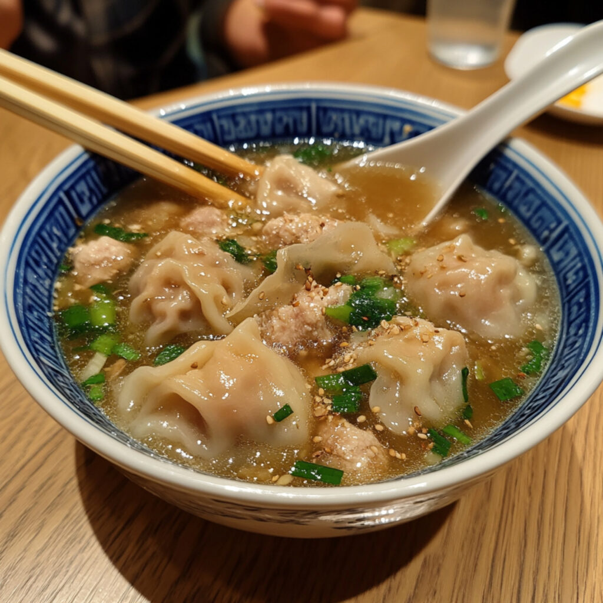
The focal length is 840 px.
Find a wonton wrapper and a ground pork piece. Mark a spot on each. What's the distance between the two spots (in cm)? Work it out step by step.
Wonton wrapper: pixel (218, 397), depth ≈ 24.1 cm
Ground pork piece: pixel (303, 317), depth ≈ 26.2 cm
Offset across the image ≈ 3.3 cm
Depth offset = 26.2 - 24.1 = 2.1 cm
Total distance = √(offset across the image² + depth offset²) = √(3.3² + 2.1²) = 3.9 cm
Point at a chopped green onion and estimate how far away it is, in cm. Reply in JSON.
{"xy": [317, 473], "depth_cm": 23.2}
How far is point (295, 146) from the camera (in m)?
0.35
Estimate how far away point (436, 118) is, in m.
0.33
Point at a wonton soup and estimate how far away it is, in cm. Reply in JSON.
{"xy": [307, 322], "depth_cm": 26.1}
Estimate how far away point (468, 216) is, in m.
0.32
